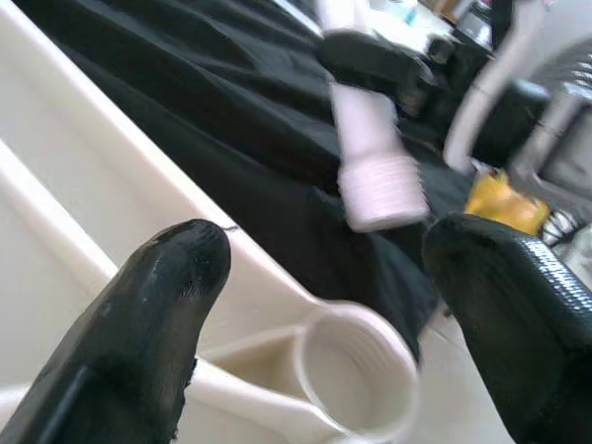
Q: Is it the surface at [439, 67] or the socket at [355, 377] that's farther from the camera?
[A] the socket at [355, 377]
[B] the surface at [439, 67]
A: [B] the surface at [439, 67]
Q: Between the surface at [439, 67] and the socket at [355, 377], what's the distance?
[A] 0.160 m
[B] 0.345 m
[C] 0.074 m
A: [A] 0.160 m
Q: distance camera the surface at [342, 361]
[A] 0.174 m
[B] 0.104 m
A: [A] 0.174 m
Q: What's farther from the viewpoint: the surface at [523, 236] or the surface at [12, 29]?
[A] the surface at [12, 29]
[B] the surface at [523, 236]
A: [A] the surface at [12, 29]
